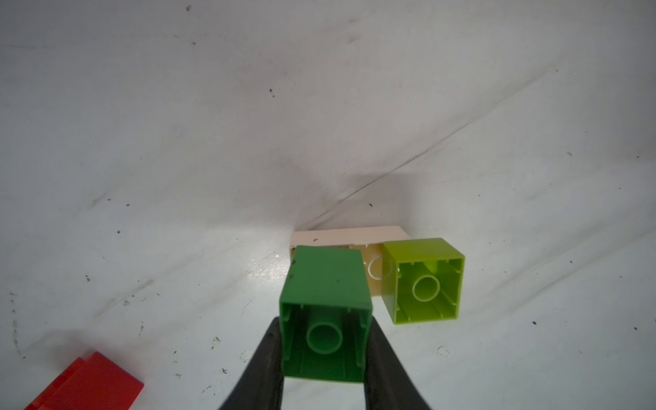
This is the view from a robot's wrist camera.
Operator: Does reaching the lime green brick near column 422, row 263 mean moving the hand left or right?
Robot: right
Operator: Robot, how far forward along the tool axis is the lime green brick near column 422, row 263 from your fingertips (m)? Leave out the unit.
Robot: 0.021
